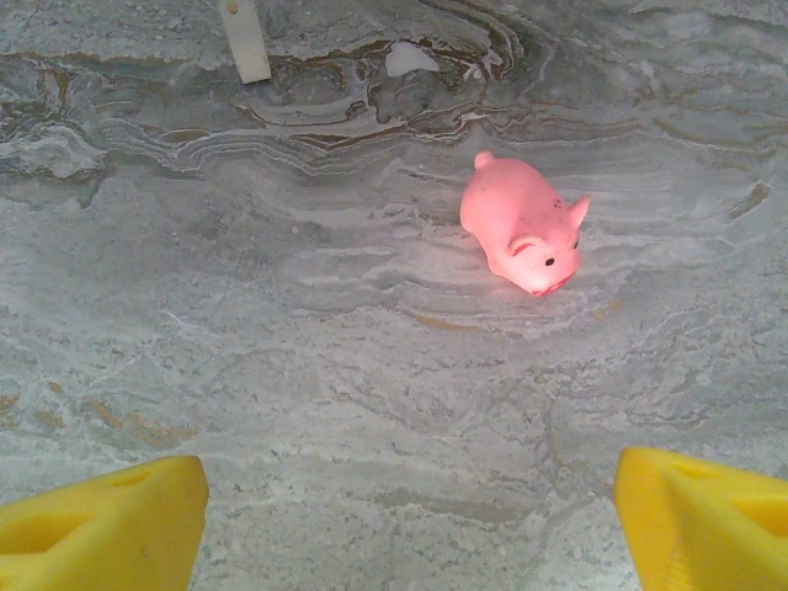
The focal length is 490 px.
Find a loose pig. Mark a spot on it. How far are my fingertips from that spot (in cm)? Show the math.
Where the fingertips would meet: pixel (406, 478), depth ≈ 9.3 cm
Loose pig: pixel (517, 224), depth ≈ 15.0 cm
Forward = object depth - fingertip depth = 15.0 - 9.3 = 5.7 cm
Right of the fingertips ≈ 3.5 cm
Down from the fingertips ≈ -5.7 cm
Distance = √(forward² + right² + down²) = √(5.7² + 3.5² + (-5.7)²) = 8.8 cm
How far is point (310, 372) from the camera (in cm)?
15.5
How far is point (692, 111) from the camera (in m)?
0.203
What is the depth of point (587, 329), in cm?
16.7
